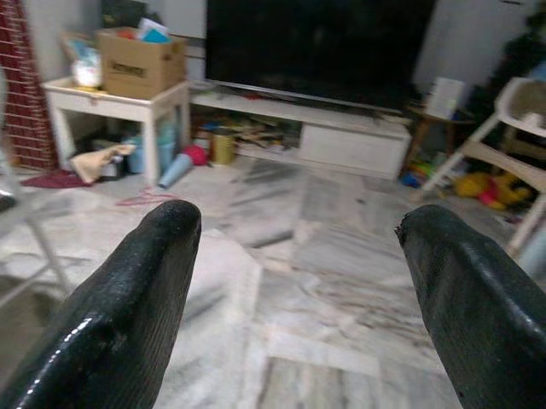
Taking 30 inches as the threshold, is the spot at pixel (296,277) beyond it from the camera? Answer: yes
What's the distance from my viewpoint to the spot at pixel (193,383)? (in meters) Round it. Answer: 0.85 meters.
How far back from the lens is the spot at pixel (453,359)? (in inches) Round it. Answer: I'd say 3 inches.
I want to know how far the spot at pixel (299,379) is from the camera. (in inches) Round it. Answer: Estimated at 35 inches.
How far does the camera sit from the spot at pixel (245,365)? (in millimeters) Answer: About 904 millimeters from the camera.
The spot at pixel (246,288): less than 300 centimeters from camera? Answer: yes
